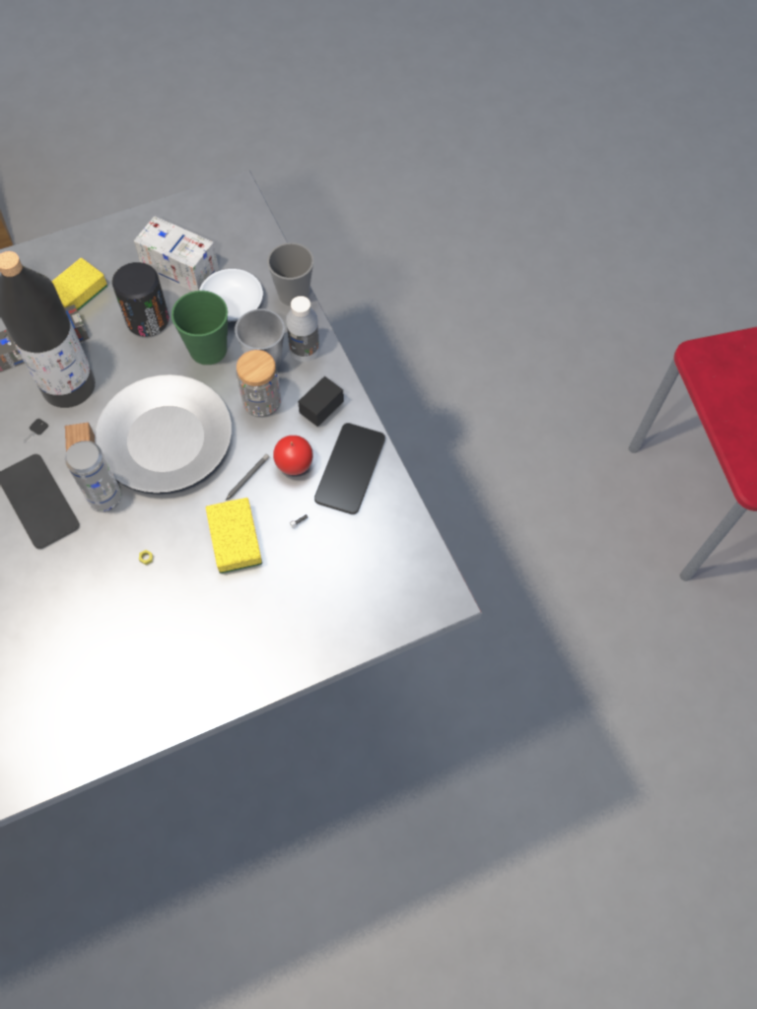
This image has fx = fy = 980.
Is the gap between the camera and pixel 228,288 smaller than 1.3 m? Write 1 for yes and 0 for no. 0
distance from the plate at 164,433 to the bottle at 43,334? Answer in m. 0.24 m.
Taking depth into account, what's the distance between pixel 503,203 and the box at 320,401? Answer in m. 1.72 m.
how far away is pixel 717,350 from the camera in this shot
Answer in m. 2.25 m.
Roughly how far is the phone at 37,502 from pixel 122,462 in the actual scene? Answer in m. 0.14 m.
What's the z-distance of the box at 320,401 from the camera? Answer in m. 1.56 m.
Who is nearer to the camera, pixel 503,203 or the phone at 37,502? The phone at 37,502.
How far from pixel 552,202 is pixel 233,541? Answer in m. 2.01 m.
